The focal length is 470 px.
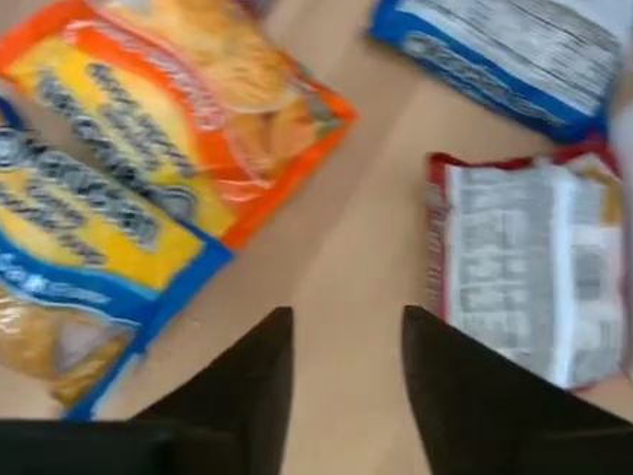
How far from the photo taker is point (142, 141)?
220mm

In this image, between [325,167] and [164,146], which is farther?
[325,167]

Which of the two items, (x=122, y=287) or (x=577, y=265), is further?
(x=577, y=265)

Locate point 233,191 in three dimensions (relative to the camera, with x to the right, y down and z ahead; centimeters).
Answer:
(-4.1, -2.3, 23.4)

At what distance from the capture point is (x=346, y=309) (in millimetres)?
271

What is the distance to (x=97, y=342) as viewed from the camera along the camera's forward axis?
0.21 meters

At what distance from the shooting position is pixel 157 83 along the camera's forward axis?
0.22 meters

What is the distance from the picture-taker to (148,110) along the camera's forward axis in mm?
218

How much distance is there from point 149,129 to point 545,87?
0.21m

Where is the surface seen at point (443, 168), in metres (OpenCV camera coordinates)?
(0.064, -0.035, 0.240)

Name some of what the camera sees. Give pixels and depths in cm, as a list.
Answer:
- blue-and-yellow packet (38,259): 21.0 cm
- red packet (530,267): 24.2 cm
- orange packet (175,100): 21.8 cm

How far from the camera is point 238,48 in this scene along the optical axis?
0.726ft

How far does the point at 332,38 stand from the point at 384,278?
0.468 ft

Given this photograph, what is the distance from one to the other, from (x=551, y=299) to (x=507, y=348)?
3.4cm

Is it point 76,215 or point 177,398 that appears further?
point 76,215

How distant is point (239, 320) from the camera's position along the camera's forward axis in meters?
0.26

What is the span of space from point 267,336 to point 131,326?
0.489ft

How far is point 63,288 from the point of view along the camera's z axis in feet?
0.68
